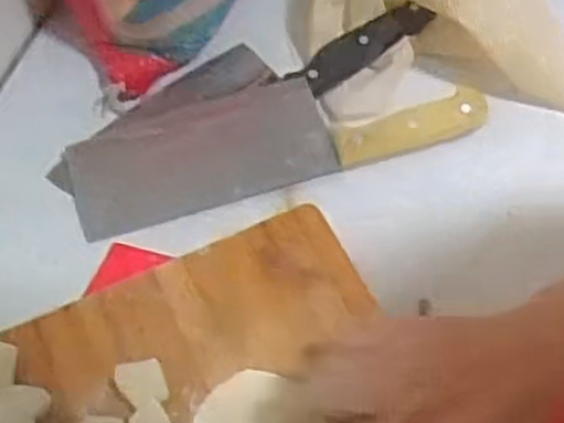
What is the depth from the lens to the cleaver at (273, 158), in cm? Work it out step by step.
Edges: (76, 213), (480, 96)
True size parallel to the image plane ≈ 29.6 cm
Size in pixels = √((480 - 76)² + (213 - 96)²) = 421 px
Focal length ≈ 860 px
Depth = focal length × true size / size in pixels = 860 × 29.6 / 421 = 60.5 cm
